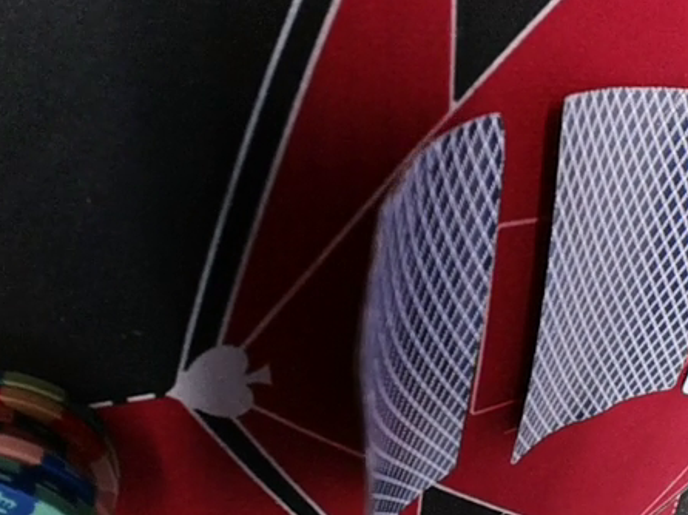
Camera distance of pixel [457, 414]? Around 10.6 cm
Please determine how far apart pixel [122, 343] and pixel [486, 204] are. Around 6.3 cm
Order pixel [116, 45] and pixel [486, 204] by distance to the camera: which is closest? Pixel [116, 45]
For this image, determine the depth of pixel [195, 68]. Around 6.4 cm
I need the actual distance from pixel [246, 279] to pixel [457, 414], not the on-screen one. Around 5.6 cm
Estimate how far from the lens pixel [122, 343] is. Around 7.6 cm
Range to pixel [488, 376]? Around 10.6 cm
